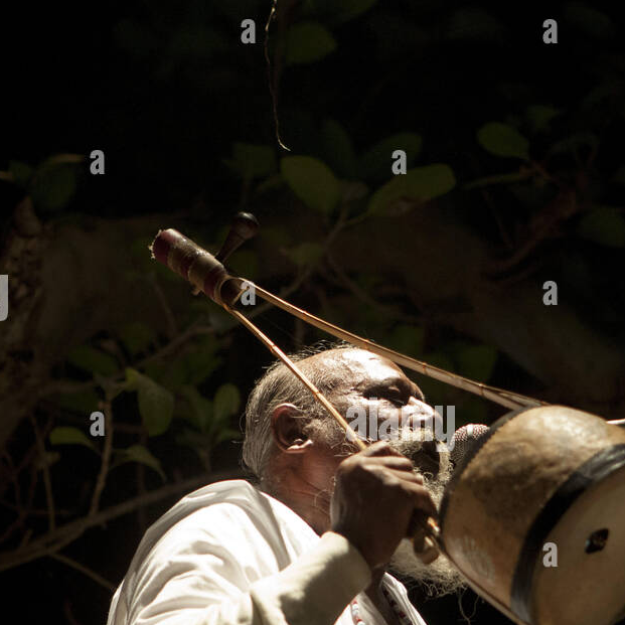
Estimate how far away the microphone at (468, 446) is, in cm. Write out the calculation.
Edge pixels: (486, 425), (452, 470)
Physical span across the line of sight: about 10.0 cm
Span in the image = sqrt((486 - 452)^2 + (470 - 425)^2) = 56 px
Focal length: about 1150 px
Depth = focal length * physical span / span in the image = 1150 * 10.0 / 56 = 205.4 cm
